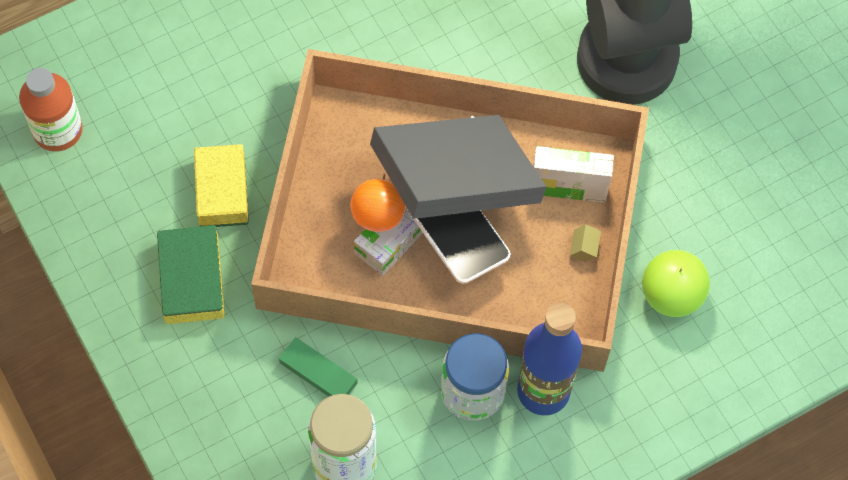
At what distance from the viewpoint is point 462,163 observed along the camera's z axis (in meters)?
2.11

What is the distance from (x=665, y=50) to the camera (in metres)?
2.25

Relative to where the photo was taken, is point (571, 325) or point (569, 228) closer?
point (571, 325)

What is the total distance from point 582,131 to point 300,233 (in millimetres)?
356

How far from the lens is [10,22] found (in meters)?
2.66

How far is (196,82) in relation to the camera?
7.426 feet

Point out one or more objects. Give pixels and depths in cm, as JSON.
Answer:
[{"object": "box", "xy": [457, 166], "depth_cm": 210.0}]

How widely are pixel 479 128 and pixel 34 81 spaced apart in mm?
504

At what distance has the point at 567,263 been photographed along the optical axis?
2175mm

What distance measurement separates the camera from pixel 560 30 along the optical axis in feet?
7.54

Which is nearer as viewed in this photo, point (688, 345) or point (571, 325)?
point (571, 325)

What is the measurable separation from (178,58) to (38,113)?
208 millimetres

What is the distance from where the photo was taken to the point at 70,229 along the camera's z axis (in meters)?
2.19

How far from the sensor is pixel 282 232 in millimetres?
2185

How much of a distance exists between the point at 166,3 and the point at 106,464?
3.236 feet

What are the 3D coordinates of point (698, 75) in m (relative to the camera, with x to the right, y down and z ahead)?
(0.330, -0.198, 2.278)

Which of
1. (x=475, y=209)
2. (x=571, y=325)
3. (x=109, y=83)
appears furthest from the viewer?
(x=109, y=83)

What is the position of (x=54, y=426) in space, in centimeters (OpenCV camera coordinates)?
(-59.5, 30.0, 304.8)
